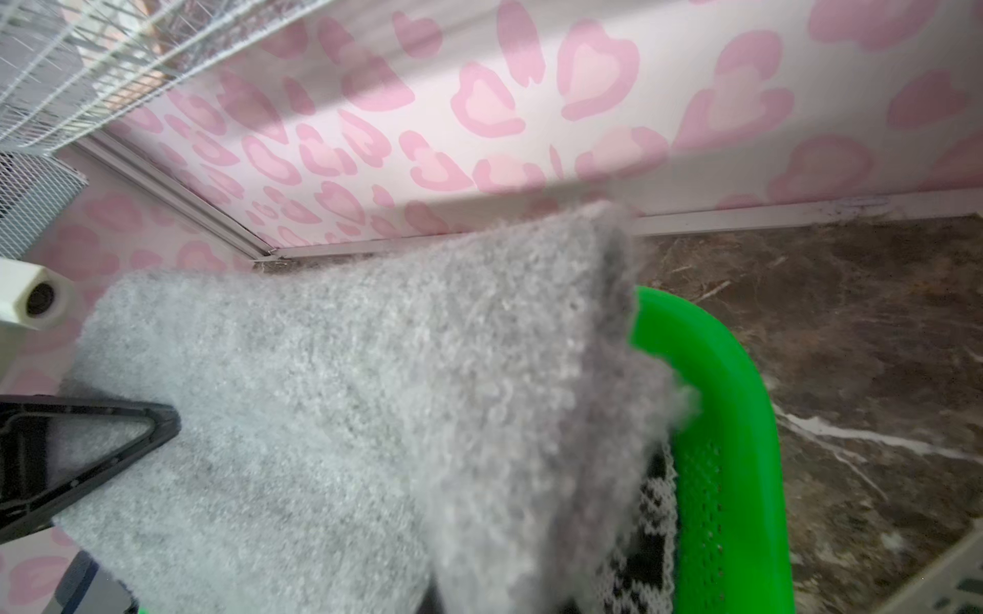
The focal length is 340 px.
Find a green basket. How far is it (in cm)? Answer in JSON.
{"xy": [732, 546], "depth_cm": 13.1}
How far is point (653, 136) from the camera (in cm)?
27.0
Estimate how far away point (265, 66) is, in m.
0.317
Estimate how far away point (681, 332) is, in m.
0.169
